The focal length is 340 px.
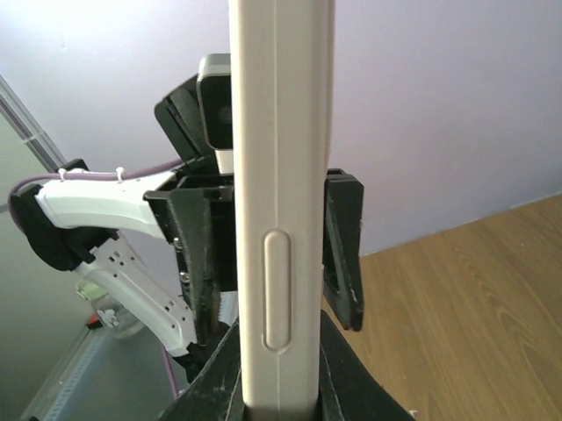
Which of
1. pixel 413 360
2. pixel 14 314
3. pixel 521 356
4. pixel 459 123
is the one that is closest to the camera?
pixel 521 356

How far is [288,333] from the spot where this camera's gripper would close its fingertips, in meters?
0.044

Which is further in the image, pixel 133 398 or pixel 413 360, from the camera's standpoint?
pixel 133 398

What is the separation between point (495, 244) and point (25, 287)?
3.851 feet

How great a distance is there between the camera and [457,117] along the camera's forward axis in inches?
25.93

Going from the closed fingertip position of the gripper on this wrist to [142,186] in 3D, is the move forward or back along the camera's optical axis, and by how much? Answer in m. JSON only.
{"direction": "forward", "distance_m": 0.258}

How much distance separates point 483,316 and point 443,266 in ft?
0.429

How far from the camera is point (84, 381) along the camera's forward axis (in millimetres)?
781

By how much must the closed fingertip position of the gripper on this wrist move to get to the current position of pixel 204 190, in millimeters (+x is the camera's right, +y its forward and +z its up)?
(-41, 84, 44)

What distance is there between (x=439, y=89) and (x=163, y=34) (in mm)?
513

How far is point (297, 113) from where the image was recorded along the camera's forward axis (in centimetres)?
4.7

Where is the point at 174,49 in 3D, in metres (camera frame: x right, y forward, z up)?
(-0.197, 0.623, 0.297)

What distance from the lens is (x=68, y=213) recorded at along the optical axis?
0.396 m

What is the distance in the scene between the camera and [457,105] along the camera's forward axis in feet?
2.125

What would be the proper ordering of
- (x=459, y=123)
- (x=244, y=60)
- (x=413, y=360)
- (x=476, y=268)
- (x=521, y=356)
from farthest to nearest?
(x=459, y=123)
(x=476, y=268)
(x=413, y=360)
(x=521, y=356)
(x=244, y=60)

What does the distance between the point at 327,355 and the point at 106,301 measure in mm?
883

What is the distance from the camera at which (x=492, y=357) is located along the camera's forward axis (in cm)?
46.8

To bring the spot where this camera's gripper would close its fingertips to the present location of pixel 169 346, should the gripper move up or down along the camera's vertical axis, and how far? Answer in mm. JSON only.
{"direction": "down", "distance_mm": 165}

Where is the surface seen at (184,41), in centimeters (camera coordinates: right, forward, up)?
(-17.6, 61.6, 30.8)

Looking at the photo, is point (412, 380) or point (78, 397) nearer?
point (412, 380)

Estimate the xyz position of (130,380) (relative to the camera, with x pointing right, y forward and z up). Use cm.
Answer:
(-32.4, 72.6, -35.9)

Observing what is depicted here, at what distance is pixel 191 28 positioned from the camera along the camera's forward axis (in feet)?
1.987

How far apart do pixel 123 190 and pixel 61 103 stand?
45.8 cm

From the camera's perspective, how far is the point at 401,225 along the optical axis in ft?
2.532

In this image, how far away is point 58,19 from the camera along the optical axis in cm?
60.2

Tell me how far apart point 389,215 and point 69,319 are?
0.955 meters

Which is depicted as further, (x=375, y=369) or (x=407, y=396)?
(x=375, y=369)
